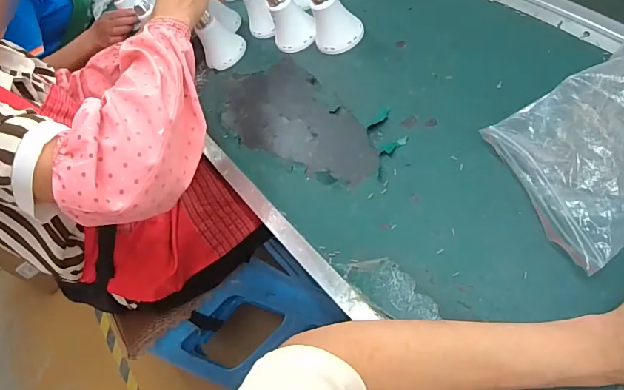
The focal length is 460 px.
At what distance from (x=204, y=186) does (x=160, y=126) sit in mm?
335

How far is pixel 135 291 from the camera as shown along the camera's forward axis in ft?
2.227

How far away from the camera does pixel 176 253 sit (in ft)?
2.277

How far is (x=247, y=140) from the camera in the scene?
0.538m

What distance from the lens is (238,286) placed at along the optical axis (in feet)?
2.762

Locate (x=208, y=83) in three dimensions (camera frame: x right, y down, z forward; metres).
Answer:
(-0.150, -0.158, 0.630)

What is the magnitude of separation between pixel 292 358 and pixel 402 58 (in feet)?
1.214

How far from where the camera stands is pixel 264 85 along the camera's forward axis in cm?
57.6

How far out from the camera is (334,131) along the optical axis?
1.613ft

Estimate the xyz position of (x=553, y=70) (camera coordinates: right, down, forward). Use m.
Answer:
(0.255, -0.122, 0.415)

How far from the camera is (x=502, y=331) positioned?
10.61 inches

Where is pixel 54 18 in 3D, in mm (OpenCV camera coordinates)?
(-565, -367, 819)

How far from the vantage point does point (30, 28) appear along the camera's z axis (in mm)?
787

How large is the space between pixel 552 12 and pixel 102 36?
0.793 metres

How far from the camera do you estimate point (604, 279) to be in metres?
0.310

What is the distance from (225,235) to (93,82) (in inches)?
13.54

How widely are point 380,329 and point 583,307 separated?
173mm

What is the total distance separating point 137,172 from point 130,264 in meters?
0.334
